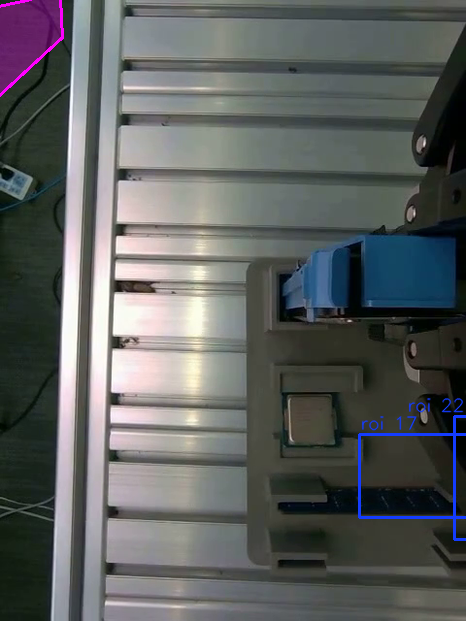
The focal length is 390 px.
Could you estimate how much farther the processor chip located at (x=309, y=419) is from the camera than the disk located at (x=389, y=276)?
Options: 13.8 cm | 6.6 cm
13.8 cm
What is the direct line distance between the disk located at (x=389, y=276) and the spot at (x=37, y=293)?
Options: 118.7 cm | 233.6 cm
118.7 cm
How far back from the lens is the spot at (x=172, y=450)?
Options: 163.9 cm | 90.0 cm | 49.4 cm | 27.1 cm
27.1 cm
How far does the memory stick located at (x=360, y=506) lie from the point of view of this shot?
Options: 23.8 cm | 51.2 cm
23.8 cm
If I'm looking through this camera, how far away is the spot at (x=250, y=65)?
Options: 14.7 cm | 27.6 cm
27.6 cm
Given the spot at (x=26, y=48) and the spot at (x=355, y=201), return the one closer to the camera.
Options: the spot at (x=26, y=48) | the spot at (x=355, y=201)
the spot at (x=355, y=201)
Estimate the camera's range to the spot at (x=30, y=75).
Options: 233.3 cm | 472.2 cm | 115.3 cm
115.3 cm
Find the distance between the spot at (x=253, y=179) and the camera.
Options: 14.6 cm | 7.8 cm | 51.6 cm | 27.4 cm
27.4 cm
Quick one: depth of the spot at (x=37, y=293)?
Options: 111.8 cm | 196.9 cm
111.8 cm
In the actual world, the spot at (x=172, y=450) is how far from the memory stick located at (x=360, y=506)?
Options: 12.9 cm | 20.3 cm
12.9 cm
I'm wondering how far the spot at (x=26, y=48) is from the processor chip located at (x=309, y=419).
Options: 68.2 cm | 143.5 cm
143.5 cm
